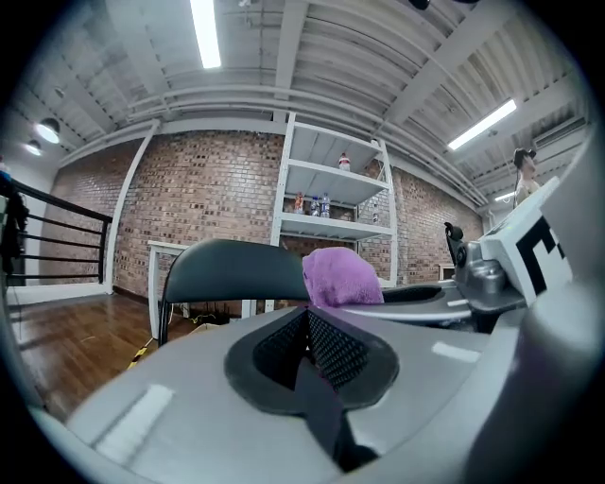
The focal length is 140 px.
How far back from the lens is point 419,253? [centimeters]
Point 419,253 sits about 195.3cm away.
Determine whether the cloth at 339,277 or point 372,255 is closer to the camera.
That would be the cloth at 339,277.
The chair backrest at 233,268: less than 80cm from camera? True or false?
true
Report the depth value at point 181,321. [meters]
Its depth is about 1.032m.
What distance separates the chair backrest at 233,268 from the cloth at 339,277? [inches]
13.5in
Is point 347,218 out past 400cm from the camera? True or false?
false
